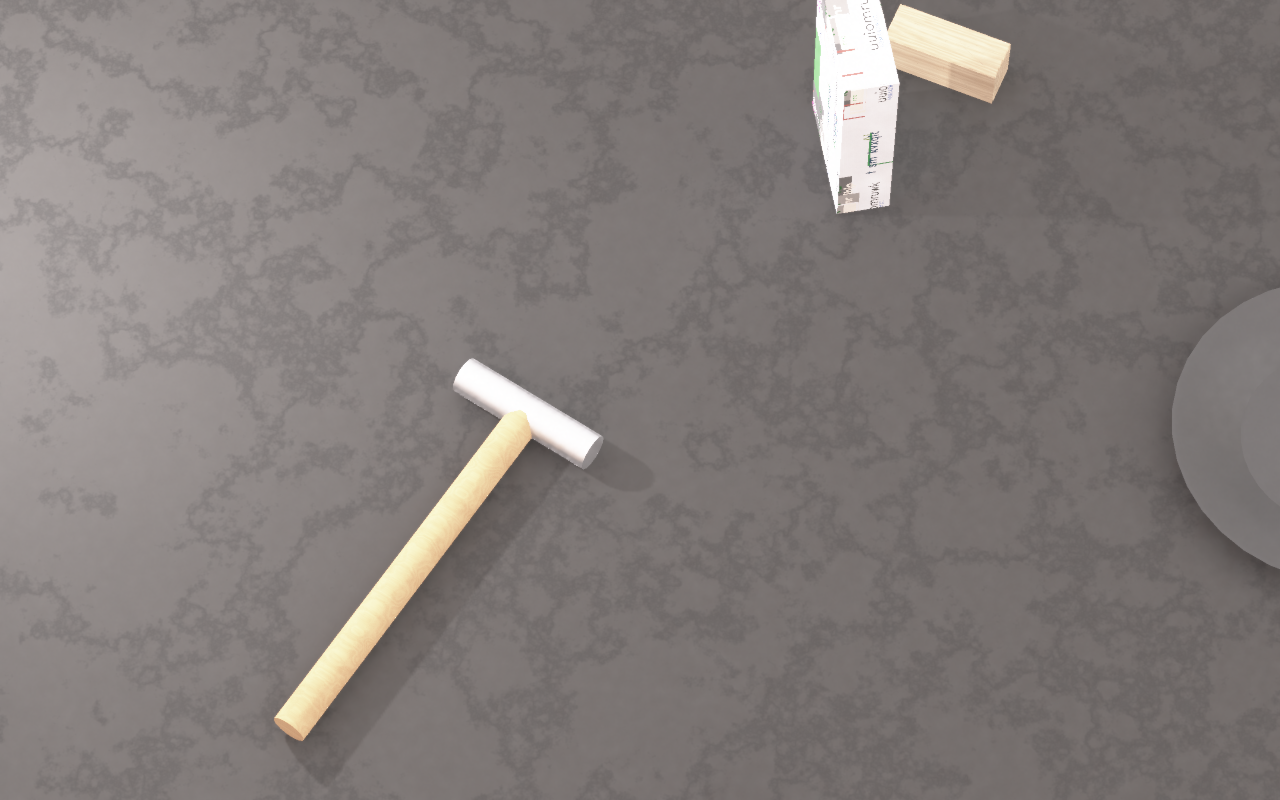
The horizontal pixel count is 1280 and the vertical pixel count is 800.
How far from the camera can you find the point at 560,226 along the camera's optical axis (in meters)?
3.067

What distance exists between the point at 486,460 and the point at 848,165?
1.087ft

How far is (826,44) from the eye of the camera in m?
2.967

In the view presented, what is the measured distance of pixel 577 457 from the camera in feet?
9.725

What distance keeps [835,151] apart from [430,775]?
53.0 centimetres

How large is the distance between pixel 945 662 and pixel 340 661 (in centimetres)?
41.3

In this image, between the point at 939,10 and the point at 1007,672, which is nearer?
the point at 1007,672

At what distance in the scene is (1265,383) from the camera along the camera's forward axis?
3000 millimetres

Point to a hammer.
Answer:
[440, 529]

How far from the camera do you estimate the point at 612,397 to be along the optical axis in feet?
9.864

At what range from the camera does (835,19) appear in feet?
9.633

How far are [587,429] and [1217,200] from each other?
492 millimetres

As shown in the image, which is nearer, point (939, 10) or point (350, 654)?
point (350, 654)

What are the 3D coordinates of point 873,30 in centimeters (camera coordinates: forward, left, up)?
(293.2, -16.1, 25.4)

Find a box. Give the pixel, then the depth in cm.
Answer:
(855, 101), 292.6 cm

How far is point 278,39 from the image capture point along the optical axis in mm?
3139

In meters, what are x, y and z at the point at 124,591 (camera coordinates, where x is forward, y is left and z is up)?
(2.945, 0.357, -0.132)

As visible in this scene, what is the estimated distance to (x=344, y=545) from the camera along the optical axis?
295.9cm
